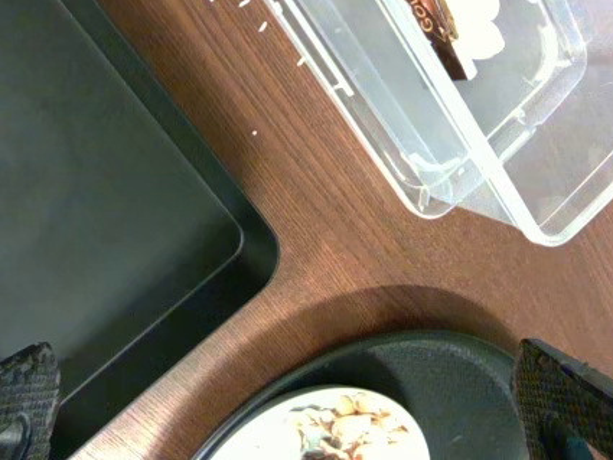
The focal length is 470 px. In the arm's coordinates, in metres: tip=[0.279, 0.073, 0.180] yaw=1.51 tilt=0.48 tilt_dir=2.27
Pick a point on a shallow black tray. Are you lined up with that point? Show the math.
Shallow black tray: pixel (43, 219)
Where the gripper would land: (173, 217)
Gap right in the picture ≈ -0.067 m
Gap up in the picture ≈ 0.002 m
Picture right, in the arm's axes = (cos(yaw), sin(yaw)) = (cos(1.51), sin(1.51)) = (0.061, 0.998)
Picture up, in the arm's axes = (-sin(yaw), cos(yaw)) = (-0.998, 0.061)
Move = gap right × picture right + gap up × picture up = -0.067 × (0.061, 0.998) + 0.002 × (-0.998, 0.061) = (-0.006, -0.067) m
New position = tip + move = (0.279, 0.073) + (-0.006, -0.067) = (0.273, 0.006) m
Distance to move = √((-0.006)² + (-0.067)²) = 0.067 m
Lined up (within 0.02 m)? 0.067 ≥ 0.02, so no
